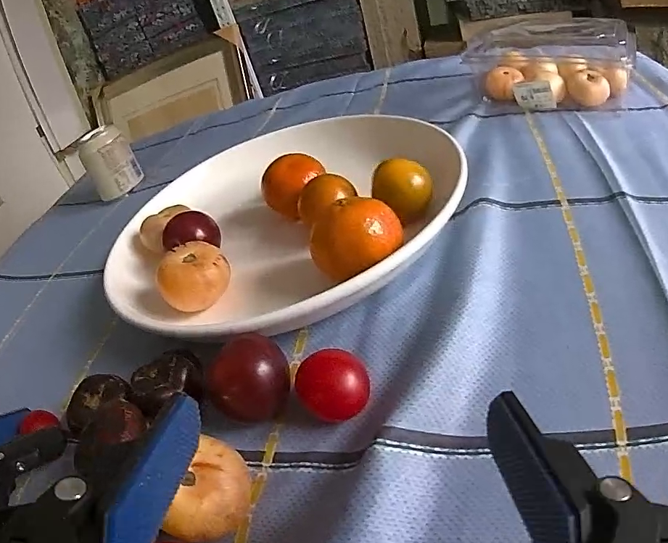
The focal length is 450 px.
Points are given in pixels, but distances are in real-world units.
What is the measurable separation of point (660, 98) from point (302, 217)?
0.390m

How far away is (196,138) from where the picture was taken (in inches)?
24.31

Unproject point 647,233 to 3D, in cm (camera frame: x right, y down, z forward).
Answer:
(18.5, -2.4, 21.7)

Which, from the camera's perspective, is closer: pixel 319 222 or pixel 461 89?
pixel 319 222

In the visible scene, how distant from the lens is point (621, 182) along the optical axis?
260 mm

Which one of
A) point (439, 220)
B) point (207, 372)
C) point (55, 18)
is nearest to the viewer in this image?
point (207, 372)

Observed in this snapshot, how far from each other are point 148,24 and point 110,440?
1.703 m

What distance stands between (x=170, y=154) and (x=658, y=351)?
0.620 metres

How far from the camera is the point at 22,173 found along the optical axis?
126.8cm

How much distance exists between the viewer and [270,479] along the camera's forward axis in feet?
0.578

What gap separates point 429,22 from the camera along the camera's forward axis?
4.175 feet

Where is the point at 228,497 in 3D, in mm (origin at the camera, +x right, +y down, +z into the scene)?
(-40, 84, 147)

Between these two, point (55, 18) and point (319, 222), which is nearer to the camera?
point (319, 222)

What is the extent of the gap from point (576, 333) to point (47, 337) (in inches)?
15.09

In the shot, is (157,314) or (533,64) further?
(533,64)

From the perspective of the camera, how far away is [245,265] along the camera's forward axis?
29.6 centimetres

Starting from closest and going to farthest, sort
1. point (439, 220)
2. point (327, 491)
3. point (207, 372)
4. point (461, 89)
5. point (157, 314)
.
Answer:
1. point (327, 491)
2. point (207, 372)
3. point (439, 220)
4. point (157, 314)
5. point (461, 89)

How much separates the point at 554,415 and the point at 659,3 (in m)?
1.315

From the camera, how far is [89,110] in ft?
4.946

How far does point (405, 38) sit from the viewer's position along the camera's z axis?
4.137ft

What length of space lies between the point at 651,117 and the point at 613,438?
1.098ft

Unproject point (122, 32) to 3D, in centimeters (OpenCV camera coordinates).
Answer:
(-82.8, -93.6, 142.1)

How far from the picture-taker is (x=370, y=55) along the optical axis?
132.3 cm
